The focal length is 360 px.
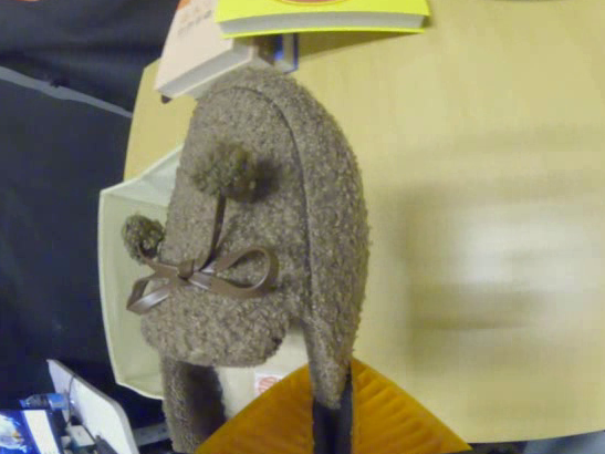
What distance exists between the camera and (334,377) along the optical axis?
0.115 m

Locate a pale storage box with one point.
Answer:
[122,264]

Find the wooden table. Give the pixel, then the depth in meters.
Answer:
[584, 147], 0.277 meters

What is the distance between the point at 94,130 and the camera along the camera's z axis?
37.59 inches

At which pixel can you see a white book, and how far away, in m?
(190,49), 0.460 m

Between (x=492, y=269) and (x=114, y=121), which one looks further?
(x=114, y=121)

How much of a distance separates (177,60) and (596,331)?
0.658 metres

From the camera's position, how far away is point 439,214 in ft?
1.178

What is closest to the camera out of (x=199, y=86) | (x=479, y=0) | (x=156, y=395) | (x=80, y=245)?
(x=156, y=395)

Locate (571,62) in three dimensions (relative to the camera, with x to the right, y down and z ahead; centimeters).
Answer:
(30.3, -22.0, 28.9)

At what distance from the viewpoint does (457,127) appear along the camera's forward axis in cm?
36.0

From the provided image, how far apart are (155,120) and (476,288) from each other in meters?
0.697

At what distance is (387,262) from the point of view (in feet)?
1.259

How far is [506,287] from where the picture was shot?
0.309 metres

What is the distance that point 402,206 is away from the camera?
0.384m

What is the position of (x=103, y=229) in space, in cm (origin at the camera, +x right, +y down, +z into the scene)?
(-25.1, 0.4, 40.9)

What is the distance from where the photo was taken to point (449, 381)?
12.69 inches

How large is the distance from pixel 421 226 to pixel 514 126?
6.40 inches

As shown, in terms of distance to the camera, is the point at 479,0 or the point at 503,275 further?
the point at 479,0

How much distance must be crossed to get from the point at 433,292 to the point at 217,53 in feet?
1.398

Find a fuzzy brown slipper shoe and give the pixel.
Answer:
(263, 236)
